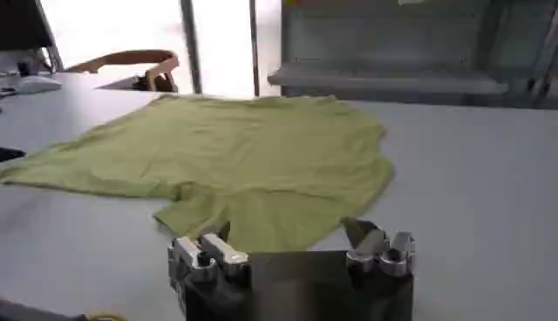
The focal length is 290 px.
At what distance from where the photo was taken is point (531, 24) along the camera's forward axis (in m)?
1.174

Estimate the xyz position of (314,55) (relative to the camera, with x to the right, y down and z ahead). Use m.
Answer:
(0.167, -0.579, 1.508)

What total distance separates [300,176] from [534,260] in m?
0.238

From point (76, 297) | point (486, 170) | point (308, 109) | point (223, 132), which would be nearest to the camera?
point (76, 297)

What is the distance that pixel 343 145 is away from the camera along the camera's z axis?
1.458 ft

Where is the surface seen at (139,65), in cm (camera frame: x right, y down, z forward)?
(-100.8, -70.8, 202.9)

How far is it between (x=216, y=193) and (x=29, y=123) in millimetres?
519

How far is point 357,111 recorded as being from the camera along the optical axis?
0.580m

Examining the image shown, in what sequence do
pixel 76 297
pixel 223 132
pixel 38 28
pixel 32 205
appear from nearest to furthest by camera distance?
pixel 76 297
pixel 32 205
pixel 223 132
pixel 38 28

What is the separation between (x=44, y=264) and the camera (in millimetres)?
251

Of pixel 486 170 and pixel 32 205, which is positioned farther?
pixel 486 170

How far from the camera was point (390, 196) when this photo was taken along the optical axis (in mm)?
329

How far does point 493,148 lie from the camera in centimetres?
43.5

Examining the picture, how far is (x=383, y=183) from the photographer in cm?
34.9

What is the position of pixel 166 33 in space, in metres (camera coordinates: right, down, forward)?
(-0.789, -0.898, 1.945)

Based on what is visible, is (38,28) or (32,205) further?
(38,28)

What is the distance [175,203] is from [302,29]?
1373mm

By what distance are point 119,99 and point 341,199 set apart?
0.668 metres

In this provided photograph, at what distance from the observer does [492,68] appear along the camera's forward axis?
4.027 feet

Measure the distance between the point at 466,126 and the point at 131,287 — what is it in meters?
0.562

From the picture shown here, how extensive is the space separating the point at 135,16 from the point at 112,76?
1.271m

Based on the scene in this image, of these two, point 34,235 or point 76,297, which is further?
point 34,235

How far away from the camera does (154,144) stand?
469 mm
